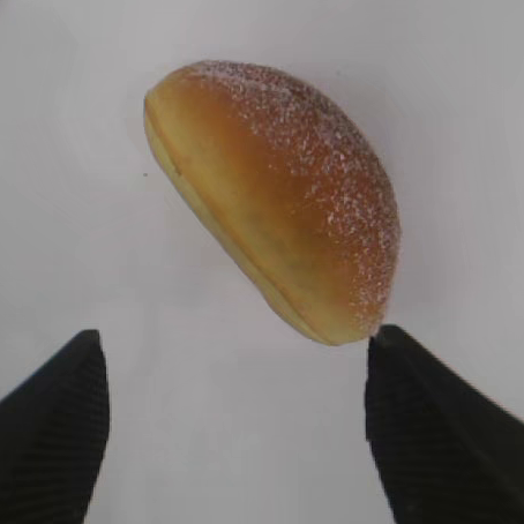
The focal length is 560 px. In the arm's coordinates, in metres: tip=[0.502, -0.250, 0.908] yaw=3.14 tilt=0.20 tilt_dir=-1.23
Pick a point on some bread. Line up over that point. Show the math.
Bread: pixel (284, 191)
Where the gripper would land: (244, 256)
Gap right in the image ≈ 0.012 m
Gap up in the image ≈ 0.023 m
Image right, in the arm's axes = (cos(yaw), sin(yaw)) = (cos(3.14), sin(3.14)) = (-1.000, 0.002)
Image up, in the arm's axes = (-sin(yaw), cos(yaw)) = (-0.002, -1.000)
Move = gap right × image right + gap up × image up = 0.012 × (-1.000, 0.002) + 0.023 × (-0.002, -1.000) = (-0.012, -0.023) m
New position = tip + move = (0.502, -0.250) + (-0.012, -0.023) = (0.490, -0.273) m
Length of the move = √((-0.012)² + (-0.023)²) = 0.026 m
Lined up already (within 0.02 m)? 0.026 ≥ 0.02, so no
